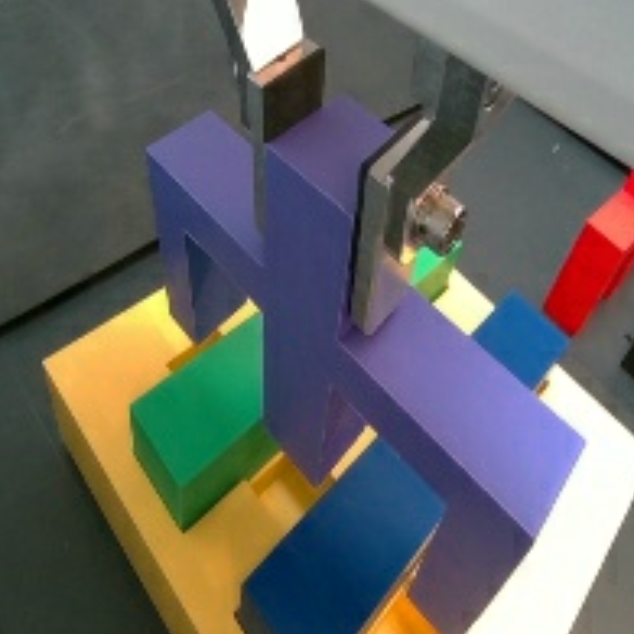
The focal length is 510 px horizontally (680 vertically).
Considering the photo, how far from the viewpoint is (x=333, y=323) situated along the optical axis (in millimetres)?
143

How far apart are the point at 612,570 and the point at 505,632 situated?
0.129 m

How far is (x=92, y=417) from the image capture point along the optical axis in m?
0.230

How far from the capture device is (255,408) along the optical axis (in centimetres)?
21.7

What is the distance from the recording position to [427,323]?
153 millimetres

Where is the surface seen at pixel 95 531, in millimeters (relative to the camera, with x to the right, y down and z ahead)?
(-114, 83, 254)

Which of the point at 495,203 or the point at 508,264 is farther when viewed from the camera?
the point at 495,203

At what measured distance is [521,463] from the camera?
131mm

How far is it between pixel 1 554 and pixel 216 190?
7.19 inches

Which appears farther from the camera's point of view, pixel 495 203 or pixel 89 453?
pixel 495 203

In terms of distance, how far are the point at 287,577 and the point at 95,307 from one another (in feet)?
0.736

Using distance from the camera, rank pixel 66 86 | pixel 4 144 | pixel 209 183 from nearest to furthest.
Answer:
1. pixel 209 183
2. pixel 4 144
3. pixel 66 86

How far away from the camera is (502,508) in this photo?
124mm

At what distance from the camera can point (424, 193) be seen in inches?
4.44

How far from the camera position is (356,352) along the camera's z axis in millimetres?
144

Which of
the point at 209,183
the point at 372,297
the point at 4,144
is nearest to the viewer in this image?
the point at 372,297

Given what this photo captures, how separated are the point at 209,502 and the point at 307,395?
0.073 meters

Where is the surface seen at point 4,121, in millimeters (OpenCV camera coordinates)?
(-192, -90, 309)

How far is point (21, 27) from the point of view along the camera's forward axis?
12.42 inches

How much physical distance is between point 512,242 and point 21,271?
39.1cm

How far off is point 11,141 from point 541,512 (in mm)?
329

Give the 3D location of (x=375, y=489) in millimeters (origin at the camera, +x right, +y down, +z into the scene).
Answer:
(24, 53, 205)

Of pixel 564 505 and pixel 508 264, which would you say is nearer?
pixel 564 505
